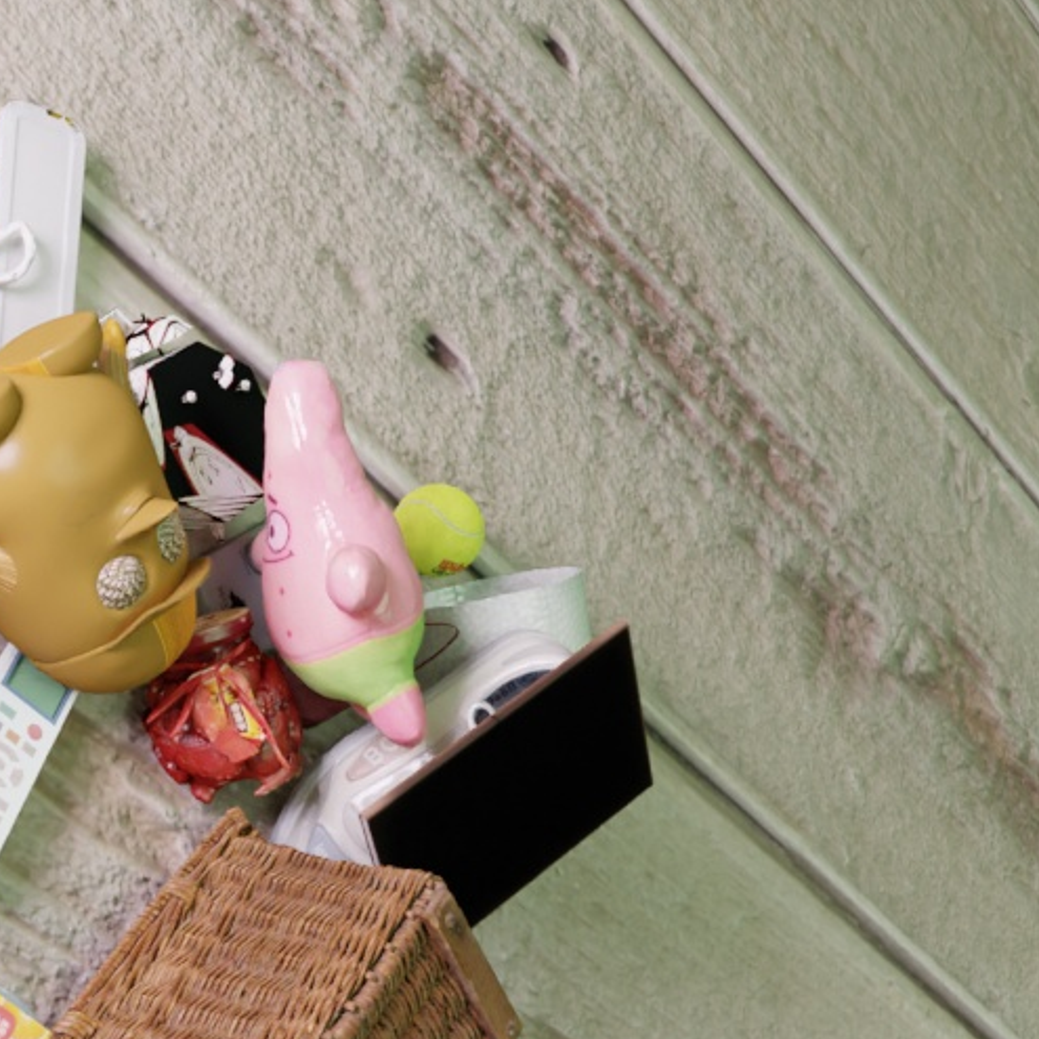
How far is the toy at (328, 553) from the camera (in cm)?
115.3
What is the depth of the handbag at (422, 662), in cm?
125.1
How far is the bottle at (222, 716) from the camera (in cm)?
115.9
